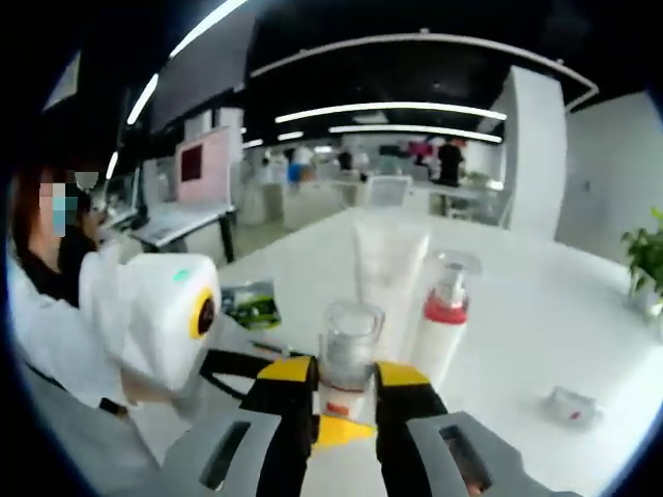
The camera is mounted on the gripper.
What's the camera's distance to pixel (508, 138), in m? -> About 1.997 meters.
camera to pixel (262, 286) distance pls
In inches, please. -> About 16.6 inches.
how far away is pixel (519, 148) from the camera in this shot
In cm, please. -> About 169.8 centimeters.
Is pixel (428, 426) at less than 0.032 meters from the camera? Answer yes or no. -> No.
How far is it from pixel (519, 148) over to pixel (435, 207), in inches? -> About 53.5 inches.
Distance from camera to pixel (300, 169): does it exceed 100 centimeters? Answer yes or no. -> Yes.
